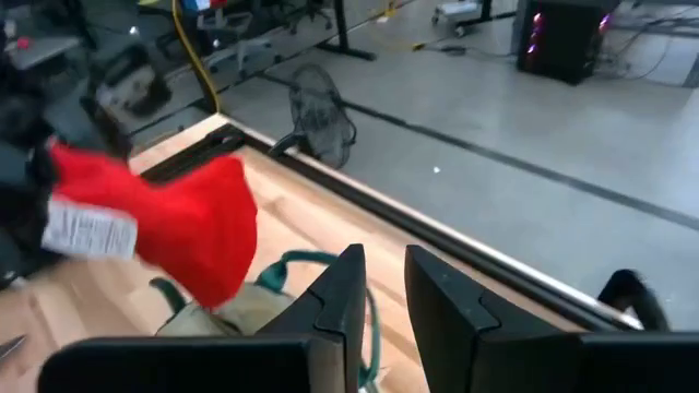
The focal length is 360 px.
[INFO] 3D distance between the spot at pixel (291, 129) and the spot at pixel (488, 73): 1.6 m
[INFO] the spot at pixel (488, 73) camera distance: 2.7 m
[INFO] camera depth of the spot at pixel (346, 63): 3.2 m
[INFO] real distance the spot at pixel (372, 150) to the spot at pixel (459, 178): 0.6 m
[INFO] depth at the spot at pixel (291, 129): 2.5 m
